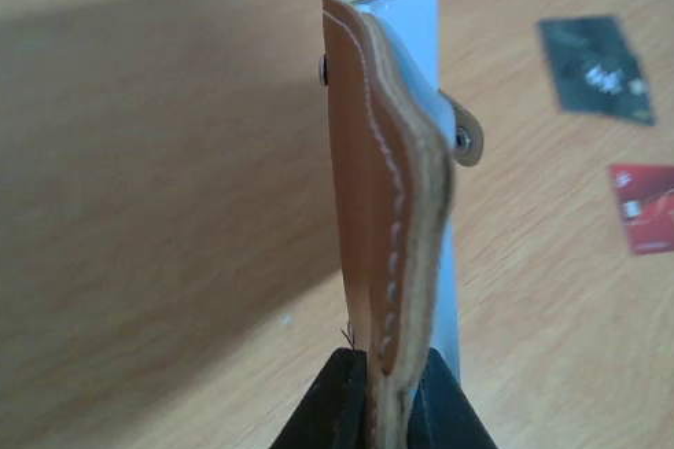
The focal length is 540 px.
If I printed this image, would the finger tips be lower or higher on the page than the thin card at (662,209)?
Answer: The finger tips are lower in the image.
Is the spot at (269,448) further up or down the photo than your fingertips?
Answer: In the photo, the spot at (269,448) appears further down.
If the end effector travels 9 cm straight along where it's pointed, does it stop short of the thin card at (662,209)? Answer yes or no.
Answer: yes
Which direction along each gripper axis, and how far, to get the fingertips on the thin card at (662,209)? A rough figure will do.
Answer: Move 0.16 m to the right, 0.08 m down and 0.21 m forward.
